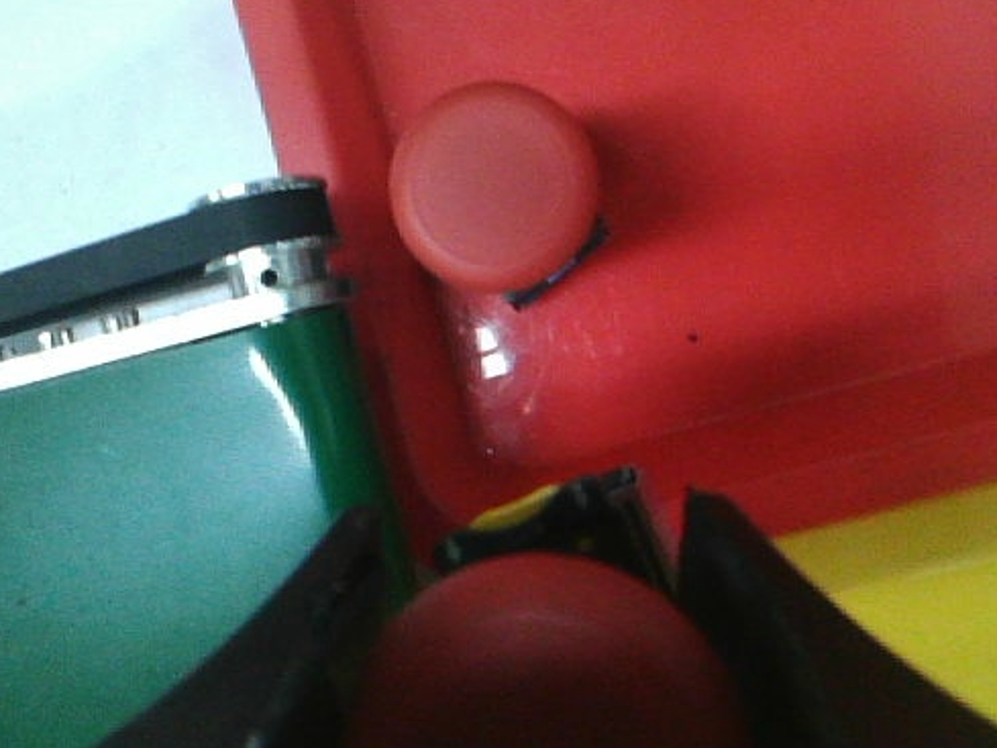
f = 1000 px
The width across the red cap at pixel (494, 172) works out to 37 millimetres.
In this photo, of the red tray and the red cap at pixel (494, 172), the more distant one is the red tray.
